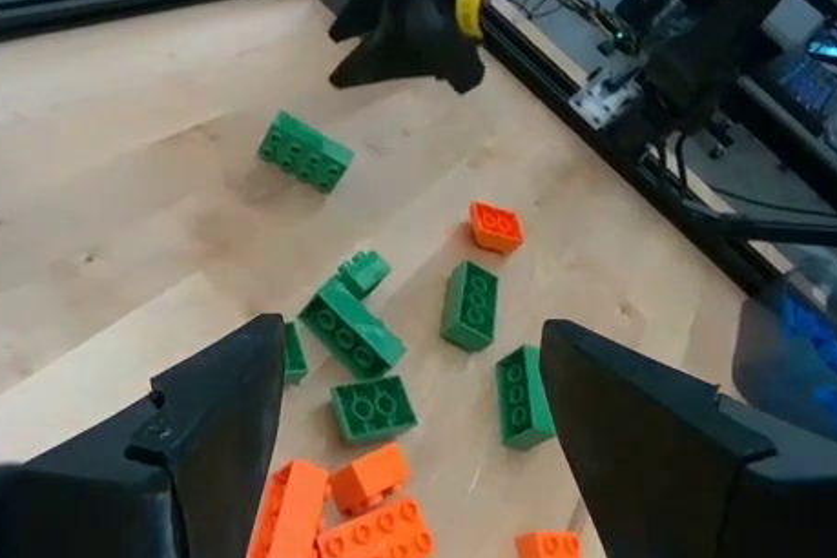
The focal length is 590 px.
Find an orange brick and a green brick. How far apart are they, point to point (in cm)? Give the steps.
Orange brick: pixel (378, 473), depth ~ 30.8 cm
Green brick: pixel (374, 409), depth ~ 34.5 cm
Gap in the image plane ~ 2.4 cm
Depth gap = 34.5 - 30.8 = 3.7 cm
Straight-line distance = sqrt(gap in the image plane**2 + depth gap**2) = sqrt(2.4**2 + 3.7**2) = 4.4 cm
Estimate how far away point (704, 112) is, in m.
0.678
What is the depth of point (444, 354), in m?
0.421
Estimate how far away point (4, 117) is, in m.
0.361
